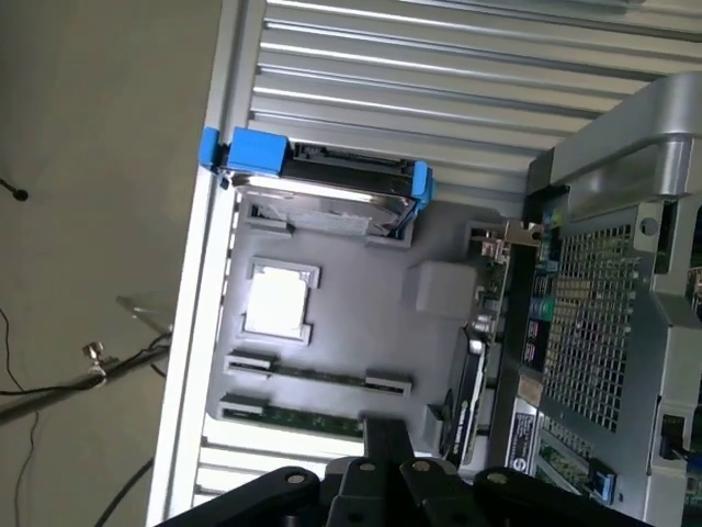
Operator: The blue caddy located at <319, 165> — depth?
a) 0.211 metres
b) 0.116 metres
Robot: a
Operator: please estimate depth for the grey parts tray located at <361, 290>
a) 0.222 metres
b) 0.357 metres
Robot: b
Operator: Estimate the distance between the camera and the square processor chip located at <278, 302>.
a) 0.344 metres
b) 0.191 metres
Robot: a
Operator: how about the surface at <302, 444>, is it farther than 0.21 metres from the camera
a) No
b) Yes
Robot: b
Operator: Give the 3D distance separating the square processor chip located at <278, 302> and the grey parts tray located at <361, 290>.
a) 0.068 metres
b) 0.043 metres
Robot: a
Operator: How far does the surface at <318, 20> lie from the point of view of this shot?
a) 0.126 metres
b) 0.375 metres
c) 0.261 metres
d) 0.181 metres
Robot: b
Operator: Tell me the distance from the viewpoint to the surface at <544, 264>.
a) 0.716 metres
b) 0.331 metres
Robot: b
